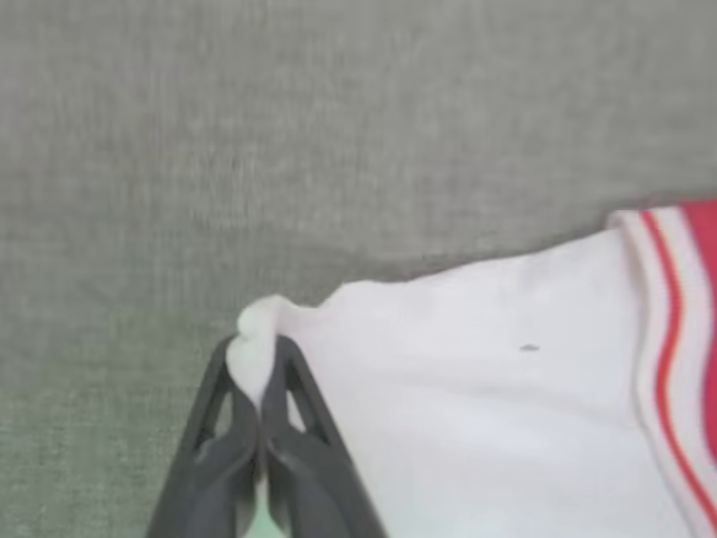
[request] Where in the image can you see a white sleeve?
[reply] (461, 428)
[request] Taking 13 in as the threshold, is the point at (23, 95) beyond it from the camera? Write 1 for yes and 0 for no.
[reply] 0
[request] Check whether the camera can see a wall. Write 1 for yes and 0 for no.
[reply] 0
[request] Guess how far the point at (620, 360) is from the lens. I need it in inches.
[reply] 6.1 in
